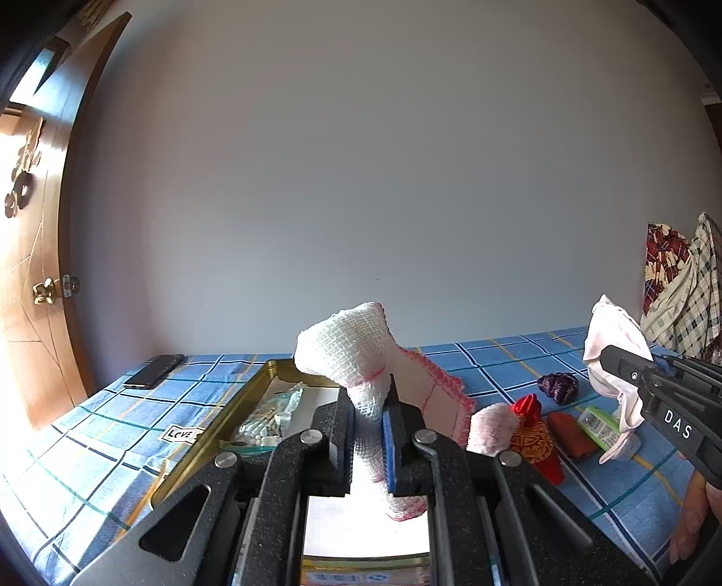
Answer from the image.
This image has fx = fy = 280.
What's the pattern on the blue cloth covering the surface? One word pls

Checked

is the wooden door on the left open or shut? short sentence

The door is open.

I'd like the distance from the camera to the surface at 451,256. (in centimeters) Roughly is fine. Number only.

53

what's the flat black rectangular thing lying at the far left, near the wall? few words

a black smartphone

